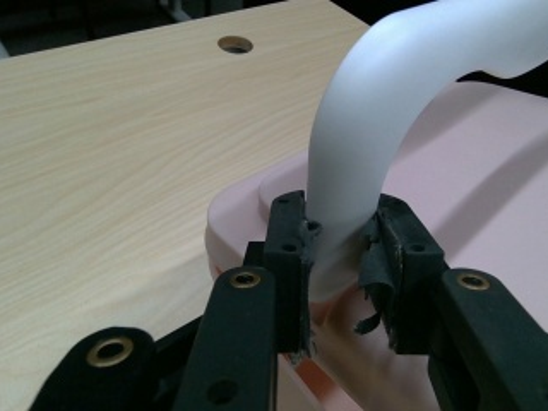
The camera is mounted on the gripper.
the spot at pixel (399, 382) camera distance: 8.4 cm
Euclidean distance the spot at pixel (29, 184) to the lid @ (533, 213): 37.6 cm
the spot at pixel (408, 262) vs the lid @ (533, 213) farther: the lid @ (533, 213)
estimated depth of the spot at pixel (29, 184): 34.3 cm
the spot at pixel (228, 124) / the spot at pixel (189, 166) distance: 7.9 cm
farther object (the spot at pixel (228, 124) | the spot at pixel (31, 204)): the spot at pixel (228, 124)
